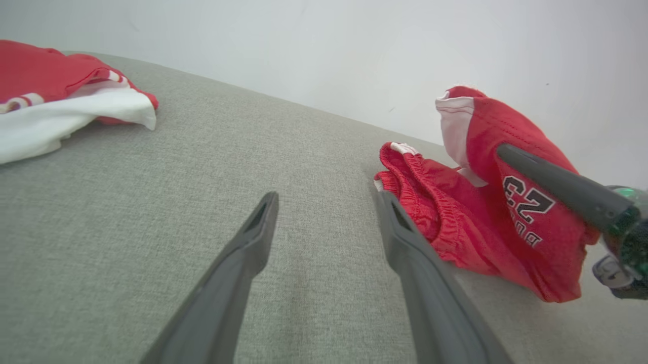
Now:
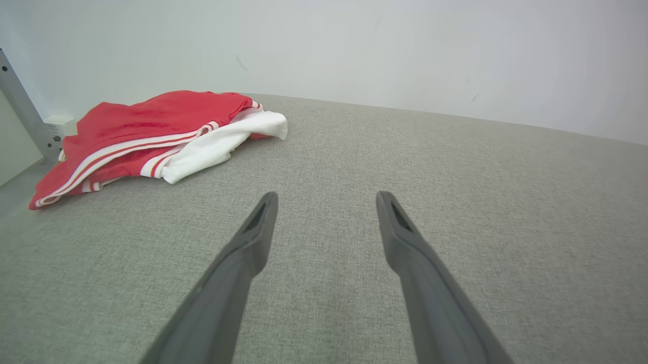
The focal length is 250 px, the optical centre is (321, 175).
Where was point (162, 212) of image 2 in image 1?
out of view
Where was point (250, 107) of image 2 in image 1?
[106, 80]
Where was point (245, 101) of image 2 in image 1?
[96, 70]
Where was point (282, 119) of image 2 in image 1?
[146, 103]
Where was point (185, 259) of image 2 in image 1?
out of view
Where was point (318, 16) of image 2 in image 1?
out of view
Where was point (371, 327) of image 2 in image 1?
out of view
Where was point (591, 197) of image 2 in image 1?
hidden
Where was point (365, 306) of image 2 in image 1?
out of view
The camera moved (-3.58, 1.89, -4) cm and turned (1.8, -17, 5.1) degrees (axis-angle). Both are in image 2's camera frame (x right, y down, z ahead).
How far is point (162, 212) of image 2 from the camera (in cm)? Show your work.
Match in image 1: out of view, so can't triangulate
Depth by eye ≈ 20.2 cm
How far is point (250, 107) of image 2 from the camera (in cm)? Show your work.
Match in image 1: (106, 80)
Lens distortion: too large to triangulate
Depth by eye ≈ 29.0 cm
